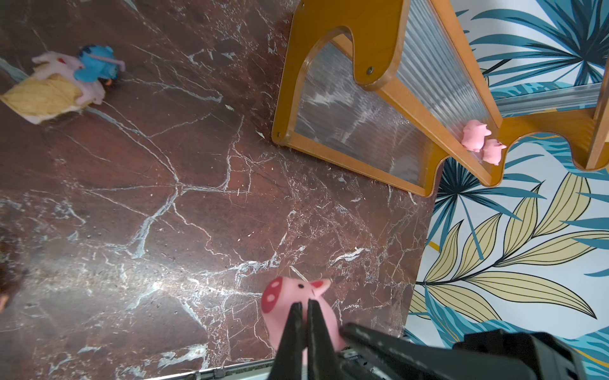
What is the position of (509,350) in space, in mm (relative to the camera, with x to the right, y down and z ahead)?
(105, 77, 108)

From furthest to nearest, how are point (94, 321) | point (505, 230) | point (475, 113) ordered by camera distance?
point (505, 230)
point (475, 113)
point (94, 321)

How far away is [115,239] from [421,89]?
0.354m

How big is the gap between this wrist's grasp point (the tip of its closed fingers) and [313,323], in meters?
0.019

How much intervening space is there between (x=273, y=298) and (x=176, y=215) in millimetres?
182

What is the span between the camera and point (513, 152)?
0.630 m

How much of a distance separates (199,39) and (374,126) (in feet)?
1.117

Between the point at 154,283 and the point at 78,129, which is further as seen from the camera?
the point at 154,283

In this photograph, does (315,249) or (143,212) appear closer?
(143,212)

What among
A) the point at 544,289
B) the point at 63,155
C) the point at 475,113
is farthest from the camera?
the point at 544,289

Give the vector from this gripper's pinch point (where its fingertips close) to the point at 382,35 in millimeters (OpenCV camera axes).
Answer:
(65, -171, 83)

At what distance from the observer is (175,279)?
24.5cm

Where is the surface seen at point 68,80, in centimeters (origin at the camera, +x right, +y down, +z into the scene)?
(-17.2, -7.4, 15.5)

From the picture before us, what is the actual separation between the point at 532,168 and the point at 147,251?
0.883 m

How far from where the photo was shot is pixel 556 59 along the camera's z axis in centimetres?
50.7

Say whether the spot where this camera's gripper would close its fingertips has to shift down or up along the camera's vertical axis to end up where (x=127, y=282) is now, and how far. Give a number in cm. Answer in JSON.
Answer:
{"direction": "down", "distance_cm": 3.9}

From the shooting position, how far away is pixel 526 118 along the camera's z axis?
45.4 cm

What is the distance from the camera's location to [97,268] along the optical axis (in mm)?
202

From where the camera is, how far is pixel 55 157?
17.9 cm

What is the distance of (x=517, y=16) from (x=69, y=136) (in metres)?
0.775

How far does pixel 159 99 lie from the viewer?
0.219 m

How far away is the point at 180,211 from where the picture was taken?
242 mm

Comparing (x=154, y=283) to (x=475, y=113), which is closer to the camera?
(x=154, y=283)

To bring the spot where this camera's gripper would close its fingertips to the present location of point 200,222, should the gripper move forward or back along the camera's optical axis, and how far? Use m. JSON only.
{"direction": "forward", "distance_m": 0.161}

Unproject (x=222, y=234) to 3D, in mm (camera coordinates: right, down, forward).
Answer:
(-105, 55, 274)

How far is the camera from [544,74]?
552 millimetres

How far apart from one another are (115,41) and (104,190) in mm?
129
